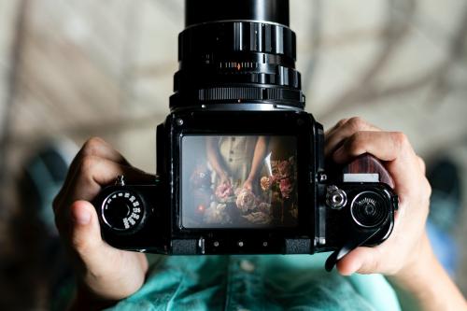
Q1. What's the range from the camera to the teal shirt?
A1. 68.6 cm

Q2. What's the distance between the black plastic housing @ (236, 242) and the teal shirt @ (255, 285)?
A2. 9.5 cm

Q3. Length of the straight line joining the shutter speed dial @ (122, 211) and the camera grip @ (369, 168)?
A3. 16.1 cm

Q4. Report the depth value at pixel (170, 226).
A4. 60.3 cm

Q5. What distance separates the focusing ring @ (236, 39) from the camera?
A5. 62.3 cm

